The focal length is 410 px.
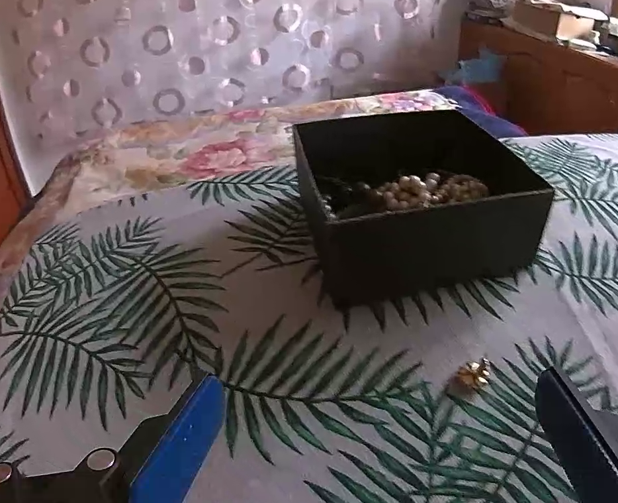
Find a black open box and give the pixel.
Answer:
[425, 201]

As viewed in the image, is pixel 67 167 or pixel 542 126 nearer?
pixel 67 167

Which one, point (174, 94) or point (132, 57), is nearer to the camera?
point (132, 57)

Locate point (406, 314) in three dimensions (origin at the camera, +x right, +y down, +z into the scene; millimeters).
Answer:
(51, 33, 207)

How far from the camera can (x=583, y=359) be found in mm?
166

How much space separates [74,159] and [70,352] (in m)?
1.137

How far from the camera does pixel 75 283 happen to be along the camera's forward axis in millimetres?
255

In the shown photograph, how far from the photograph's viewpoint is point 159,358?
200mm

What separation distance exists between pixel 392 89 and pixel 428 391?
213.8cm

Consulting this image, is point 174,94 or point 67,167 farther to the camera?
point 174,94

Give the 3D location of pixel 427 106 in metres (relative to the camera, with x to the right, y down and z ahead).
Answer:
(0.389, -0.500, 1.287)

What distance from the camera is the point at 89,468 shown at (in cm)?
6.4

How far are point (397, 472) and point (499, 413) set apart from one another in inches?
2.08

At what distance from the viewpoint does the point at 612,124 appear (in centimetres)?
114.7

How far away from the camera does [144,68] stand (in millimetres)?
1738

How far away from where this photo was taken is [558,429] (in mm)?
81

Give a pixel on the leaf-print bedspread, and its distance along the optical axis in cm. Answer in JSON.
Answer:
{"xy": [316, 473], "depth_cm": 14.6}

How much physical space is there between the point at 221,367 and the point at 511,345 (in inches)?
5.71

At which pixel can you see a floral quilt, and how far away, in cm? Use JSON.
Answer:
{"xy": [197, 148], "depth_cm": 115.3}

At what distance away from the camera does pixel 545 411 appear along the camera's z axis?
0.294 feet

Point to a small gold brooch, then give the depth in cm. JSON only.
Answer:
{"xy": [472, 375], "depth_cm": 16.7}
